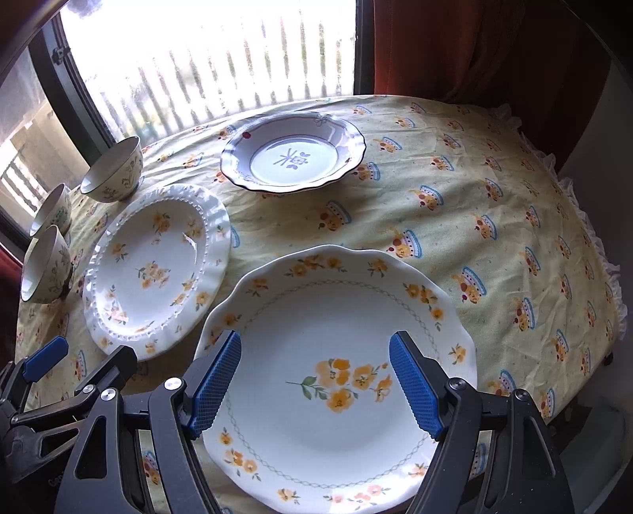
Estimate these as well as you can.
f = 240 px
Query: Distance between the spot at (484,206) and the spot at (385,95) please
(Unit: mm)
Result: 297
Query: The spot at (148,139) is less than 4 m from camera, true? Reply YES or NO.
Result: YES.
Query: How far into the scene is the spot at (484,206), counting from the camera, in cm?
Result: 24.8
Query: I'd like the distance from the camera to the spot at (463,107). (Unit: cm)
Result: 35.5
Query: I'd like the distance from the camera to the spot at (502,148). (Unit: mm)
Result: 314
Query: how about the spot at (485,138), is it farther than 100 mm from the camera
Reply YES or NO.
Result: YES.
